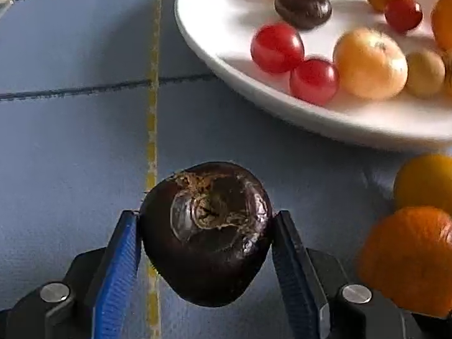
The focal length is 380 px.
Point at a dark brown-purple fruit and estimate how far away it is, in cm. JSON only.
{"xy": [206, 242], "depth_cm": 10.9}
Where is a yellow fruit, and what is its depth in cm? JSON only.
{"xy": [434, 186], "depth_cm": 13.8}
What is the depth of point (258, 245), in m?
0.111
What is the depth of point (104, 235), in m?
0.162
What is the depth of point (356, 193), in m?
0.176
